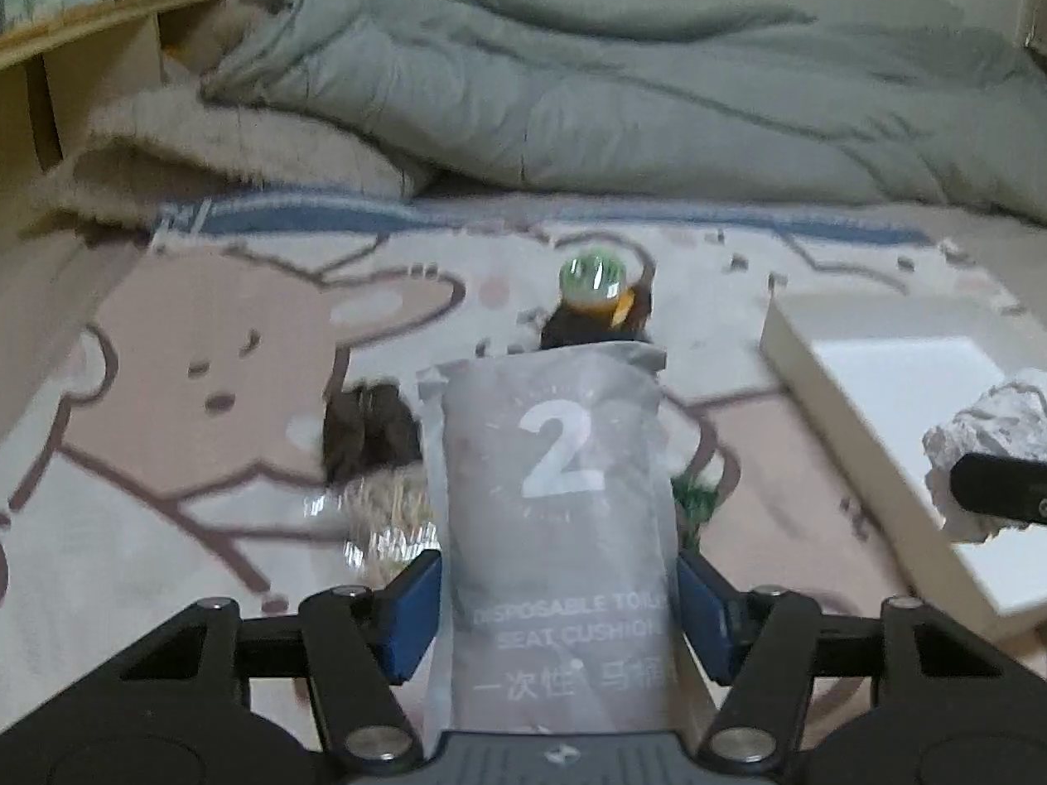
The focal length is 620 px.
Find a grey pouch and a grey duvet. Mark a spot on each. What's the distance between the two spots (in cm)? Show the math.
Grey pouch: at (550, 493), depth ≈ 14.1 cm
Grey duvet: at (509, 86), depth ≈ 72.6 cm
Offset in the image plane ≈ 45.9 cm
Depth offset = 72.6 - 14.1 = 58.5 cm
Total distance = √(offset in the image plane² + depth offset²) = √(45.9² + 58.5²) = 74.4 cm
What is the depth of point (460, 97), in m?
0.678
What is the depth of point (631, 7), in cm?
92.2
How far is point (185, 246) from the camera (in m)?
0.551
